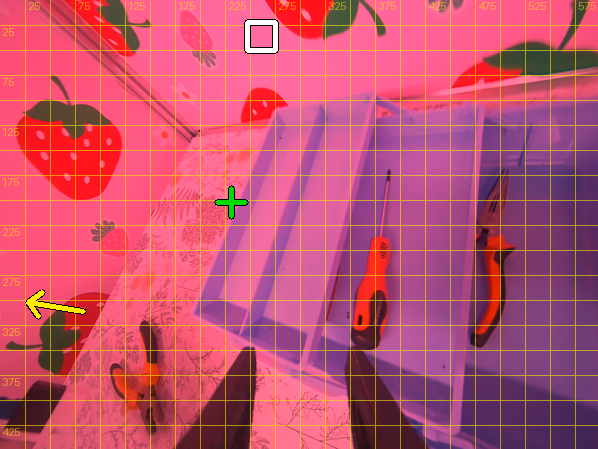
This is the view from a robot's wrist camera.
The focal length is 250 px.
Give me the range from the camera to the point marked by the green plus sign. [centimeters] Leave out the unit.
48.1
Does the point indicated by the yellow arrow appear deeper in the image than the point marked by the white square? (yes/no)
Yes.
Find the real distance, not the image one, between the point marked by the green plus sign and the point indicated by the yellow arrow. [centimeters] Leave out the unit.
43.4
